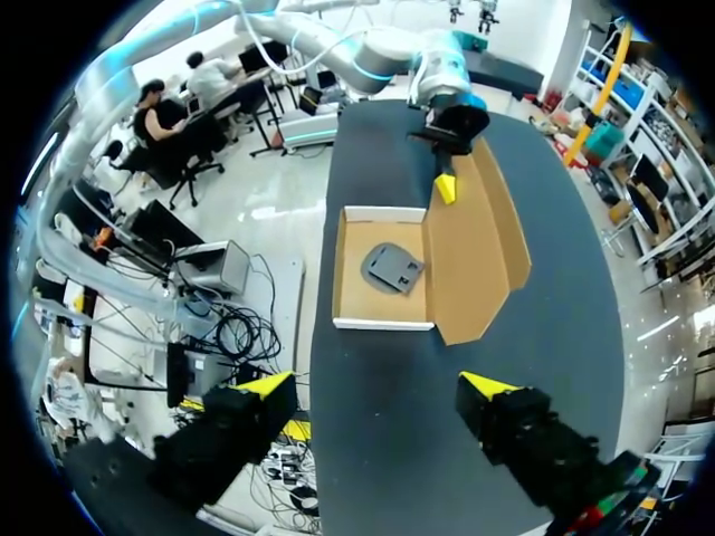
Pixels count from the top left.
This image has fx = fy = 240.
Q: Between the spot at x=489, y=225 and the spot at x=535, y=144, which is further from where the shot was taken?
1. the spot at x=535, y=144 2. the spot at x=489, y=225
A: 1
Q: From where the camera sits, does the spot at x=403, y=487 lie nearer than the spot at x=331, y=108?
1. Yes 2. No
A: 1
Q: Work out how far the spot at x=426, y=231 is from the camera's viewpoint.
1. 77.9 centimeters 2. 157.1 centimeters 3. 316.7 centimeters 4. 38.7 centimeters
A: 4
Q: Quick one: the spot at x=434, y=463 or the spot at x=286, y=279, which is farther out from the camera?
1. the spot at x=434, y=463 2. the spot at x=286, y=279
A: 2
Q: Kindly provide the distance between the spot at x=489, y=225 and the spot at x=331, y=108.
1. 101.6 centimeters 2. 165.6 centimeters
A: 2
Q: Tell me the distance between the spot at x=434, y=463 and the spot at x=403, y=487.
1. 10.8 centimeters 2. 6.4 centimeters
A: 2
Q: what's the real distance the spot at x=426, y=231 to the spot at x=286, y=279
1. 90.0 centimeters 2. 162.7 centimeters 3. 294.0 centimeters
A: 1
